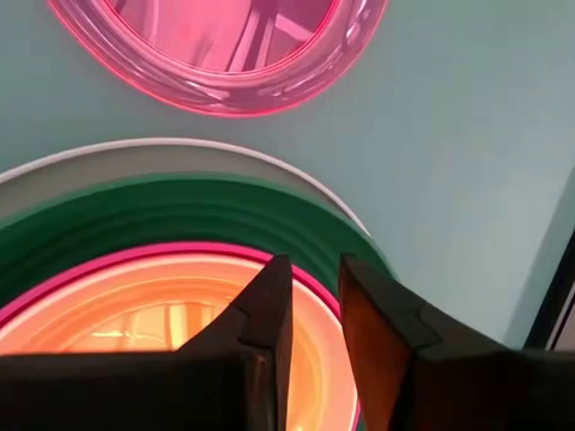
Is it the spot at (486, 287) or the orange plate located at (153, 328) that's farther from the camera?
The spot at (486, 287) is more distant.

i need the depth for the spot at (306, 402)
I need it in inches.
Looks like 7.9 in.

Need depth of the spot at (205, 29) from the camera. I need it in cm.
Depth: 16.8 cm.

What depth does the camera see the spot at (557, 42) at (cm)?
The depth is 26.3 cm.

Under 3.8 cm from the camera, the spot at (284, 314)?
No

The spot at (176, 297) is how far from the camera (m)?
Roughly 0.162 m.

